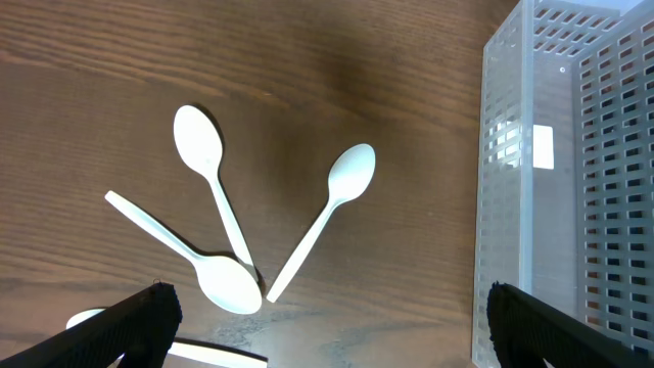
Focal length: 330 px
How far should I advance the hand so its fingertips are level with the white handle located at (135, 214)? 7 in.
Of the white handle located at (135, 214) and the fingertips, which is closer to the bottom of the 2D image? The fingertips.
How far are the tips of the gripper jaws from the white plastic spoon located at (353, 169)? 9 in.
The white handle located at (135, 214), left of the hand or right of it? Left.
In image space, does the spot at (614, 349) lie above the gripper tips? No.
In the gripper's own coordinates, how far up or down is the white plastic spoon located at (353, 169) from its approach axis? Down: 2 in.
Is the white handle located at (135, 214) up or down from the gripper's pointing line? Down.
